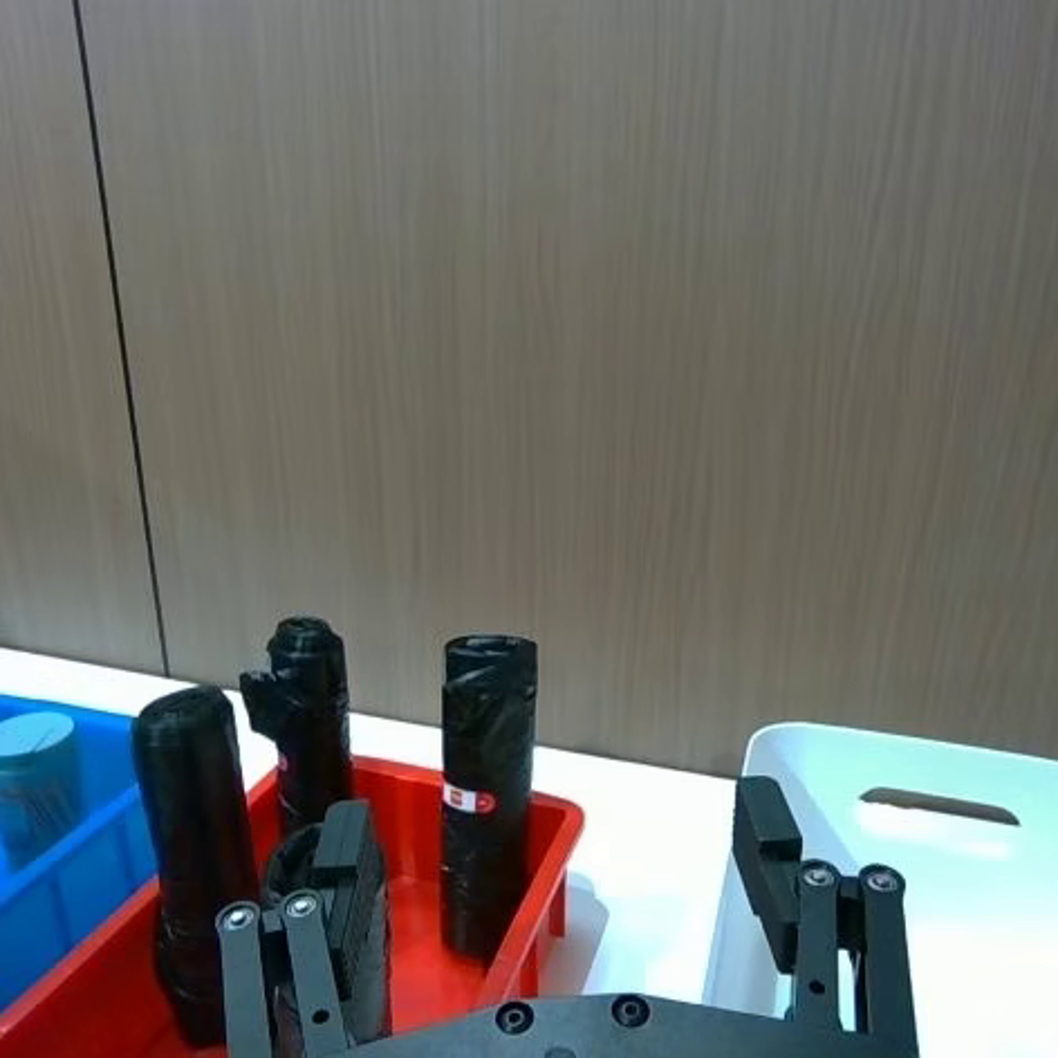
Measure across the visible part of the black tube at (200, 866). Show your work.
Physical span ≈ 3.8 cm
Opposite edges: (158, 871), (252, 861)
Span in pixels = √((252 − 158)² + (871 − 861)²) = 95 px
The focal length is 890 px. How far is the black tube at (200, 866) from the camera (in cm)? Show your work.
Distance = focal length × physical span / span in pixels = 890 × 3.8 / 95 = 35.6 cm
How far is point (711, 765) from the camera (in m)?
0.622
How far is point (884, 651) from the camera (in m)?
0.559
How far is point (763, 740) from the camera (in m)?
0.449
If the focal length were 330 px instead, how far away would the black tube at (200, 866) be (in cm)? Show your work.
Distance = focal length × physical span / span in pixels = 330 × 3.8 / 95 = 13.2 cm
